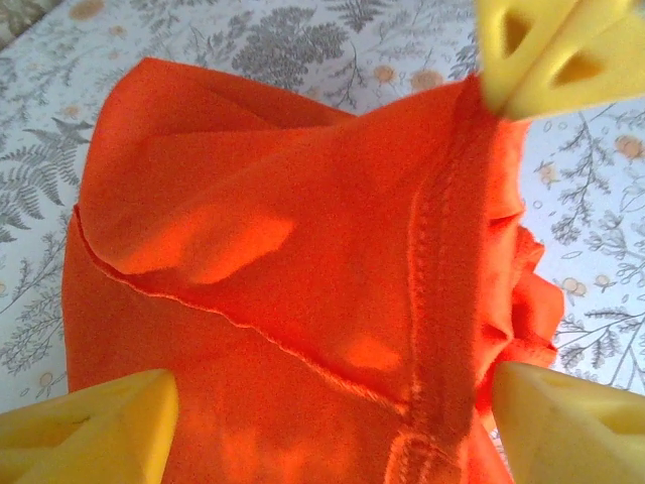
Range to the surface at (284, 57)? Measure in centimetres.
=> Roughly 37.5 centimetres.
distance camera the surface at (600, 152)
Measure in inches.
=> Roughly 11.5 inches.
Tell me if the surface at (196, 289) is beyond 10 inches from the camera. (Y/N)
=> N.
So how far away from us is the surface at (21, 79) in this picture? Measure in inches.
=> Roughly 15.8 inches.
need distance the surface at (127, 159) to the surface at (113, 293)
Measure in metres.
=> Roughly 0.089 metres.
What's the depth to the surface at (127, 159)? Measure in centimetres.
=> Roughly 25.7 centimetres.
